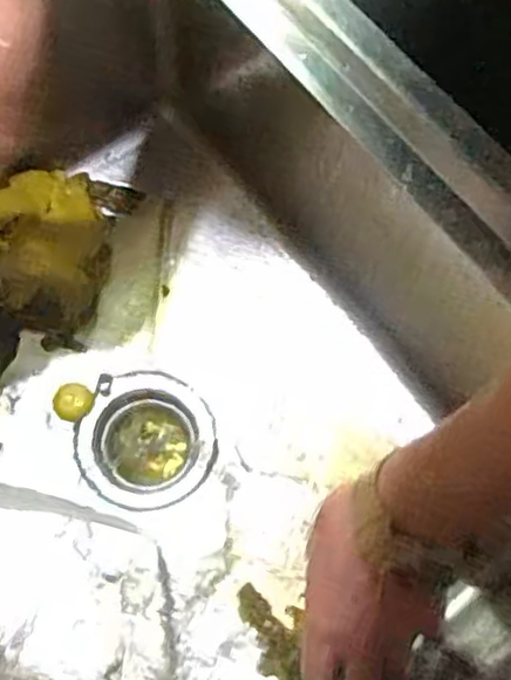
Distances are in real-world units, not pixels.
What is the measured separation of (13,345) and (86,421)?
0.300 feet

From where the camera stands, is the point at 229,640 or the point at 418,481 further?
the point at 229,640

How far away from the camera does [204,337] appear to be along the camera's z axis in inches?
26.77

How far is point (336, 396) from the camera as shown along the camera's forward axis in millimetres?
669

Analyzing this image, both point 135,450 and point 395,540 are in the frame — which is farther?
point 135,450

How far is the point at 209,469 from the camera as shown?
634 mm

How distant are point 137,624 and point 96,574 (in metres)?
0.049

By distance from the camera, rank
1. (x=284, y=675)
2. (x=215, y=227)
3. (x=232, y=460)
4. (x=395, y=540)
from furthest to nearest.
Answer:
(x=215, y=227) > (x=232, y=460) > (x=284, y=675) > (x=395, y=540)

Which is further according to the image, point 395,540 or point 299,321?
point 299,321

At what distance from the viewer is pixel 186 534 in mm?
615

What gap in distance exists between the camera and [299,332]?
27.15 inches

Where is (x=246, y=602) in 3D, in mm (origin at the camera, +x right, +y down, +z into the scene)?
(-7, 197, 596)

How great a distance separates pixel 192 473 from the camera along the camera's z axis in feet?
2.080

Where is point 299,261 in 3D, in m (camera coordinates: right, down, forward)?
(0.038, -0.068, 0.700)

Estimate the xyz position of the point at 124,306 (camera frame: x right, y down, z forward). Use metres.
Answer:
(-0.113, -0.029, 0.683)

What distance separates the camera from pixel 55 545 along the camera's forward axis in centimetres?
59.8

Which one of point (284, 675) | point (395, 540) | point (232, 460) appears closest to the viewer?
point (395, 540)

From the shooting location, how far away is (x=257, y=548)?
61.2cm

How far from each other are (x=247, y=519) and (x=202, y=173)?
1.009 ft

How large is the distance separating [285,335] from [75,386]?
7.21 inches

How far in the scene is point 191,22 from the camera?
2.057ft

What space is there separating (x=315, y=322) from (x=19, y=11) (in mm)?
376

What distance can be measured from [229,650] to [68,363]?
0.863 ft
